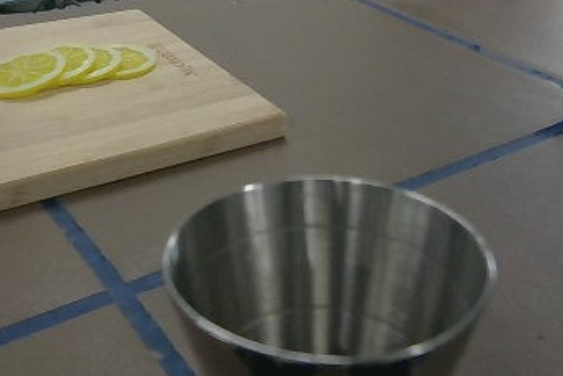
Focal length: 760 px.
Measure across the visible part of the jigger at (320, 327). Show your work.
Physical size ≈ 3.9 cm
Edge pixels: (186, 327), (472, 327)
Size in pixels = 472 - 186 = 286 px
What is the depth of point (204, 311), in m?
0.127
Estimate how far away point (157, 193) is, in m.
0.432
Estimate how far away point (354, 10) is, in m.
0.742
